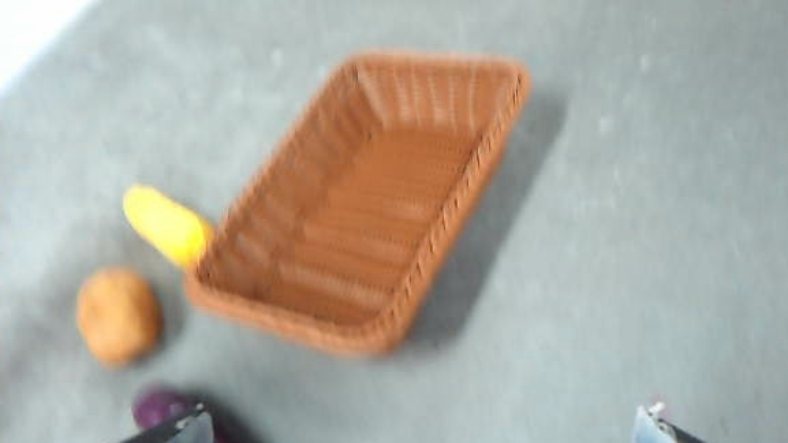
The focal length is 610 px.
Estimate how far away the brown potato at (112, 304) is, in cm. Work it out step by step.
Physical size ≈ 8.2 cm
Endpoints: (97, 273), (138, 356)
Size in the image = √((138 - 97)² + (356 - 273)²) = 93 px
Distance = focal length × physical size / size in the image = 610 × 8.2 / 93 = 53.8 cm
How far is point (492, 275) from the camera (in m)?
0.479
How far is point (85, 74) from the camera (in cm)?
82.7
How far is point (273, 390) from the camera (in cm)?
47.1
